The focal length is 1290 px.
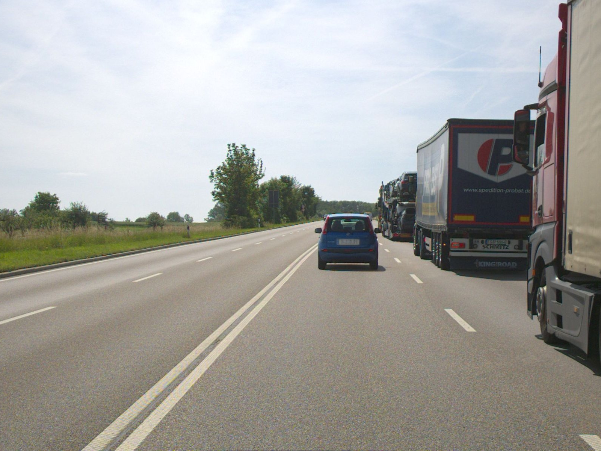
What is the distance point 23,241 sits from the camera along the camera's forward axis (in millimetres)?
39412

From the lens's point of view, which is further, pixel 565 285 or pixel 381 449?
pixel 565 285

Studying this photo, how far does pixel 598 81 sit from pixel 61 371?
235 inches

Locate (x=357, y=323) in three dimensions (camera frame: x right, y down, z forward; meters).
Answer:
(0.81, 1.37, 18.24)

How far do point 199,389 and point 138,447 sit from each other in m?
2.77

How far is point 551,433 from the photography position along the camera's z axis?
9.15m

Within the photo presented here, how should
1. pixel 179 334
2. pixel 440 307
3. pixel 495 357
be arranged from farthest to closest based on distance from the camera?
pixel 440 307
pixel 179 334
pixel 495 357

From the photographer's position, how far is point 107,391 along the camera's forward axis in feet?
36.5

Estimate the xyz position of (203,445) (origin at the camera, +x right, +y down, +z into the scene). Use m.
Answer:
(-0.64, 1.44, 8.48)

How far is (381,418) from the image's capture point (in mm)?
9721

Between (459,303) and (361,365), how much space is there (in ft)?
31.5

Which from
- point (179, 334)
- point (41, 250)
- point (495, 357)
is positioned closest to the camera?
point (495, 357)

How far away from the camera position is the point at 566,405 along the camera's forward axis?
10.4 metres

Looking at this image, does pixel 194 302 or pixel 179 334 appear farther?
pixel 194 302

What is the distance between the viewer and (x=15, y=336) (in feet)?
52.4

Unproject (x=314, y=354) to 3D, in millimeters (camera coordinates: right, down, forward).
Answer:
(152, 1404, 14163)

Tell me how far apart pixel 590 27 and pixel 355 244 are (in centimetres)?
2128

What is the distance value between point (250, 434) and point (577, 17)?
7.08 metres

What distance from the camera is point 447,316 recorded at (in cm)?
1965

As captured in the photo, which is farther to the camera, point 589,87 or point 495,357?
point 495,357

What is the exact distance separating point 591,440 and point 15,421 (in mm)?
4158

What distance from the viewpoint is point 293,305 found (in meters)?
21.7

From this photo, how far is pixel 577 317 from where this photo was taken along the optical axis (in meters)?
13.6
